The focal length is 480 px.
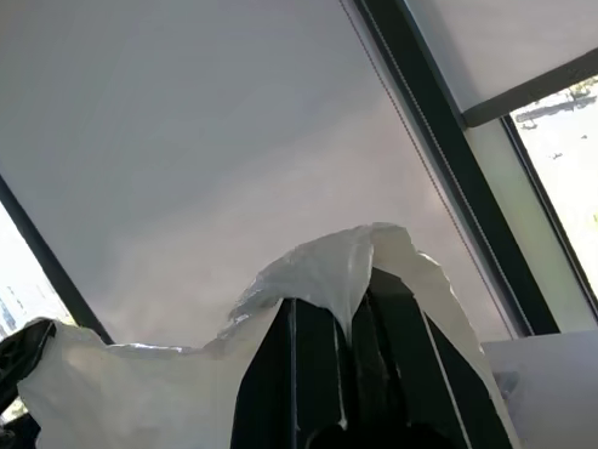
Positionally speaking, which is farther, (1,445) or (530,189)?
(530,189)

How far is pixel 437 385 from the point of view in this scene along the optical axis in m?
0.065

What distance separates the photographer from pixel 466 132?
0.729 meters

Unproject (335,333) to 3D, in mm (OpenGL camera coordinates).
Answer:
(6, -17, -74)

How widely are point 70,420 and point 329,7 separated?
0.685 m

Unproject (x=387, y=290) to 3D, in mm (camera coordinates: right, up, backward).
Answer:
(15, -11, -82)

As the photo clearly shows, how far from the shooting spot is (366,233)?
96mm

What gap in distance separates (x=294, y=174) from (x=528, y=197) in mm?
398

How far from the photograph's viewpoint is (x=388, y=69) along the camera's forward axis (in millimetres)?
729

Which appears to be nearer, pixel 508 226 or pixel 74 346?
pixel 74 346

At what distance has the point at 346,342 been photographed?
74 mm

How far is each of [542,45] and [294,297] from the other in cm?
67.7

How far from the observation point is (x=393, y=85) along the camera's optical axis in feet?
2.408

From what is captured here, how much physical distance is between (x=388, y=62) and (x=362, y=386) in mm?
722

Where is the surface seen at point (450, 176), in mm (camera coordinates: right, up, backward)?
(235, 74, -747)

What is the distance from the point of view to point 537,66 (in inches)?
25.49

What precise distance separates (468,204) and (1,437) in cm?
65.9

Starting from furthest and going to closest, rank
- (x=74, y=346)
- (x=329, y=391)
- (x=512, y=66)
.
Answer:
(x=512, y=66) → (x=74, y=346) → (x=329, y=391)

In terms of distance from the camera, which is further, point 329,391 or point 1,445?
point 1,445

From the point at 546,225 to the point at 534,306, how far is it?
6.27 inches

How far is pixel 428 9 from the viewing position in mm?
679

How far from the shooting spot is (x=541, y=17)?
1.959 ft

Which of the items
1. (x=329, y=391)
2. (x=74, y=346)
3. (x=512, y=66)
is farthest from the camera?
(x=512, y=66)
